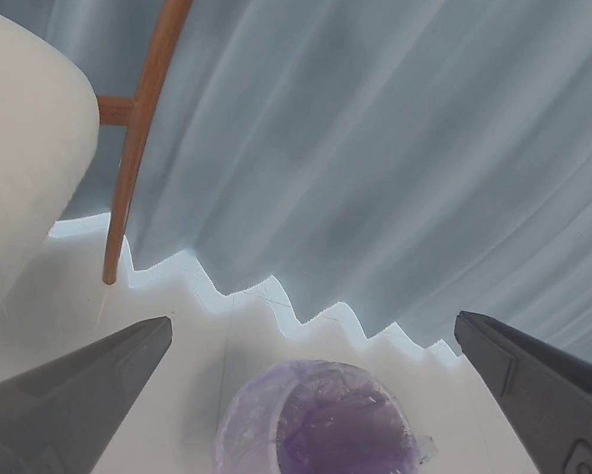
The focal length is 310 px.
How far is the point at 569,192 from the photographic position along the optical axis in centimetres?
49.6

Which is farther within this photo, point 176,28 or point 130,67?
point 130,67

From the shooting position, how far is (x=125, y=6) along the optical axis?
1.124 feet

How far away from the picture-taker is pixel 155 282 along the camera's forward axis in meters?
0.623

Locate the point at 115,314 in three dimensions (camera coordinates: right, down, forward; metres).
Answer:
(-0.333, 0.156, 0.536)

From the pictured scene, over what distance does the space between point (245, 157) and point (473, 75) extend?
39.1cm

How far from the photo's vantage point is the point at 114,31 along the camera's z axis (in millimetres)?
354

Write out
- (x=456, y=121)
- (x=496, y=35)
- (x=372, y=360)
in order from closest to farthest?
(x=496, y=35), (x=456, y=121), (x=372, y=360)

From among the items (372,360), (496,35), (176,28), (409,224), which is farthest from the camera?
(372,360)

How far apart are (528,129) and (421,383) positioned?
746 mm

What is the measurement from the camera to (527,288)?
705mm

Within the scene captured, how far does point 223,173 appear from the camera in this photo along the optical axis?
1.703ft

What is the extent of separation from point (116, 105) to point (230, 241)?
1.097 feet

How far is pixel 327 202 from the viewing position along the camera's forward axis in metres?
0.592

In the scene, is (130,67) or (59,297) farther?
(59,297)

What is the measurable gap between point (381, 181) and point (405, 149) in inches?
2.89

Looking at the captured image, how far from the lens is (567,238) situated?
58.1cm

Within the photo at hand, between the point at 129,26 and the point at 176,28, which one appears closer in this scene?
the point at 176,28

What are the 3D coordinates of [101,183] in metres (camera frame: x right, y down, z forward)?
(-0.387, -0.091, 0.546)

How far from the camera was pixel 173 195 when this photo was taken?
18.77 inches

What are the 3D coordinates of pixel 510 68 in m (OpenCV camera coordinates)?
(0.320, -0.232, 0.345)

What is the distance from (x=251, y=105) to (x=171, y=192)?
0.195 meters

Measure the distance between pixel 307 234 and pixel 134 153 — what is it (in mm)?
381
